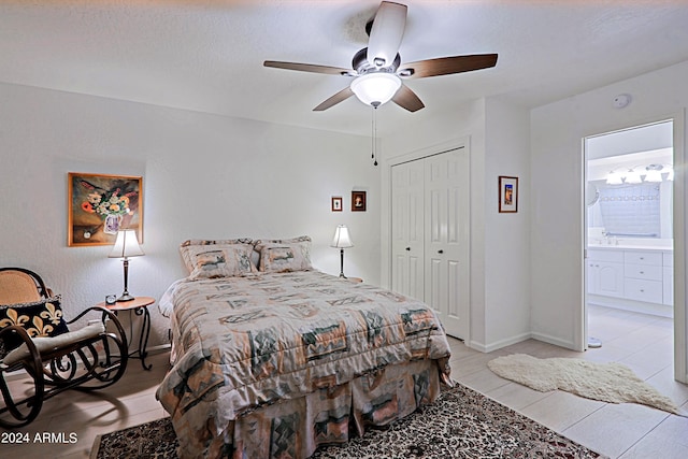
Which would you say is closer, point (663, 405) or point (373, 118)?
point (663, 405)

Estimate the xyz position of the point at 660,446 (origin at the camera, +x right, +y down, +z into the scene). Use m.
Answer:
(1.77, 1.21, 1.92)

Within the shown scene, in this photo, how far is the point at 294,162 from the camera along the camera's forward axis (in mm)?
4281

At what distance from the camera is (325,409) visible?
1.91 meters

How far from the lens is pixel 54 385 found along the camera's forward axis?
237 cm

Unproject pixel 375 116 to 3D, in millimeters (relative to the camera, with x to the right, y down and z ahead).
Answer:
(364, -1295, 3941)

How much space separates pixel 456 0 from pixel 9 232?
3.86 metres

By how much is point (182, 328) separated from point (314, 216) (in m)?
2.55

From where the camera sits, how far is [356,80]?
213cm

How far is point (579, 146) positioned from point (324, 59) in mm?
2637

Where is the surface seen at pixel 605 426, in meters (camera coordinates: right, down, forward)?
(1.61, 1.21, 2.12)

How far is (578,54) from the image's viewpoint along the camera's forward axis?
250 cm

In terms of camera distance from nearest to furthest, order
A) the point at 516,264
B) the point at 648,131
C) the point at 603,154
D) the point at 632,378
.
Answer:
the point at 632,378, the point at 516,264, the point at 648,131, the point at 603,154

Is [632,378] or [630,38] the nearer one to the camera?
[630,38]

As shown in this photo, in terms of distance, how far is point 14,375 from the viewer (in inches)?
114

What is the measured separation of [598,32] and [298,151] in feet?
10.0

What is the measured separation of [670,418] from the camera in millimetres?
2184

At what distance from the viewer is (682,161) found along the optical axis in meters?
2.66

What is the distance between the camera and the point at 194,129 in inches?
146

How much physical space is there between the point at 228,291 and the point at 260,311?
2.35ft

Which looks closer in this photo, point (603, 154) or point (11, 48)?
point (11, 48)

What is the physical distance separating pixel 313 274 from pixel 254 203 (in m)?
1.19

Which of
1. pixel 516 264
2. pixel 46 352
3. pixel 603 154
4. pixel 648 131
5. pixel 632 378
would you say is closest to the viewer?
pixel 46 352
